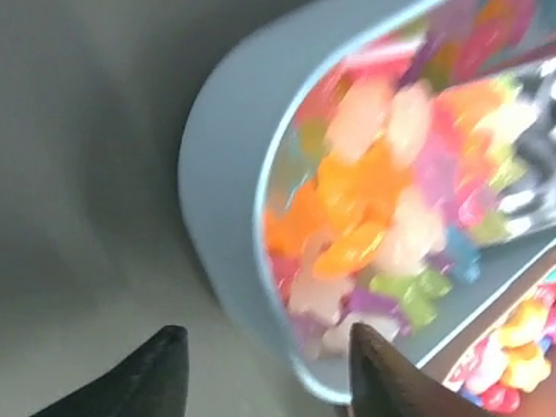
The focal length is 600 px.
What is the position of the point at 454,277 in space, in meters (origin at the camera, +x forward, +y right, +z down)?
(0.202, 0.060, 0.023)

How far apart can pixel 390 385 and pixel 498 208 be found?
115 mm

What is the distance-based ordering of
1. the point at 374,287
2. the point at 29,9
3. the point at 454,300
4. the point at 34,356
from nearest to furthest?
the point at 29,9, the point at 34,356, the point at 374,287, the point at 454,300

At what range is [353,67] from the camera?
150 millimetres

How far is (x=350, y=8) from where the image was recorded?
0.140 m

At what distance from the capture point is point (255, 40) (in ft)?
0.480

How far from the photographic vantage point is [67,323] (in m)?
0.150

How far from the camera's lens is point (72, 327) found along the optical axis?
0.150m

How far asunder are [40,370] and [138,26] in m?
0.088

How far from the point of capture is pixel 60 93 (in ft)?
0.437

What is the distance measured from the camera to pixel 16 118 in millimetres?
129

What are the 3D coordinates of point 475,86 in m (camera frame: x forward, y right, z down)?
(0.177, 0.057, -0.035)

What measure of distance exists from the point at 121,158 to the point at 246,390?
9.2 cm

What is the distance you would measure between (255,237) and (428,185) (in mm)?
73

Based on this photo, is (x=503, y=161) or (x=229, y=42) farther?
(x=503, y=161)

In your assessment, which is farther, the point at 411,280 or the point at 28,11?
the point at 411,280

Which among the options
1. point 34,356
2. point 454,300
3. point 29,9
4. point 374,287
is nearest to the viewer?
point 29,9

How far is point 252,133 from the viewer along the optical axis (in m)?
0.124

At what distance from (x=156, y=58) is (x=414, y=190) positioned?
81mm

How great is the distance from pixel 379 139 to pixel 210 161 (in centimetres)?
5.0

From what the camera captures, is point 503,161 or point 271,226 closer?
point 271,226

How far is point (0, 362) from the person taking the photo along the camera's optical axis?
0.141m

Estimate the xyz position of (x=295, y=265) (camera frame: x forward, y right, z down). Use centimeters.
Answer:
(15.7, 0.5, 1.5)
